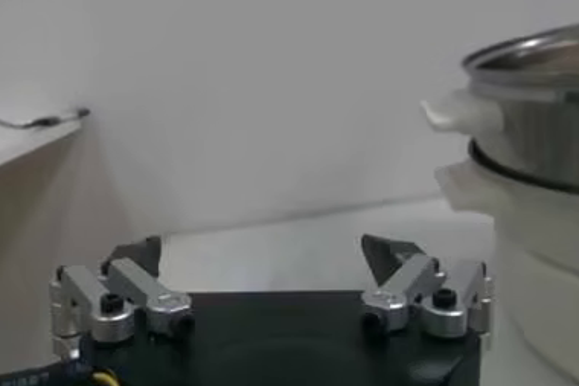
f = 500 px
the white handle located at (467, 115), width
about 5cm
